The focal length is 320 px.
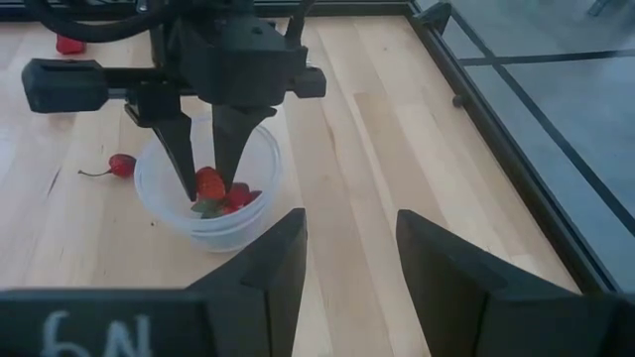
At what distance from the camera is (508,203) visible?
0.356 m

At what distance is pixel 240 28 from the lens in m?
0.175

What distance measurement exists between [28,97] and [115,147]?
20.7 cm

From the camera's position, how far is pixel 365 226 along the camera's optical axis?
1.056 feet

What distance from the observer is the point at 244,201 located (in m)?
0.277

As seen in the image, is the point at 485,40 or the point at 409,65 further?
the point at 485,40

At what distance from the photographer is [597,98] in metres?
1.972

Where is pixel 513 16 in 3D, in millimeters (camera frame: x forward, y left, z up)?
(2500, -1523, 1276)

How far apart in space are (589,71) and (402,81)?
8.074ft

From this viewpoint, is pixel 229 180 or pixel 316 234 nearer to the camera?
pixel 229 180

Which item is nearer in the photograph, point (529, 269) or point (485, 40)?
point (529, 269)

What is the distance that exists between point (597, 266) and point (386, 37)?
0.418 metres

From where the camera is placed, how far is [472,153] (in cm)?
39.4

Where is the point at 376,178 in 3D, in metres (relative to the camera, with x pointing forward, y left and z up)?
(0.357, -0.062, -0.001)

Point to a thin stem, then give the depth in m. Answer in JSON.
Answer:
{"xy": [96, 175], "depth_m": 0.323}

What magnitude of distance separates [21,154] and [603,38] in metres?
3.397

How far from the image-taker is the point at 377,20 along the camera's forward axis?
1.820 ft

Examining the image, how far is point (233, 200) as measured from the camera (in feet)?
0.895
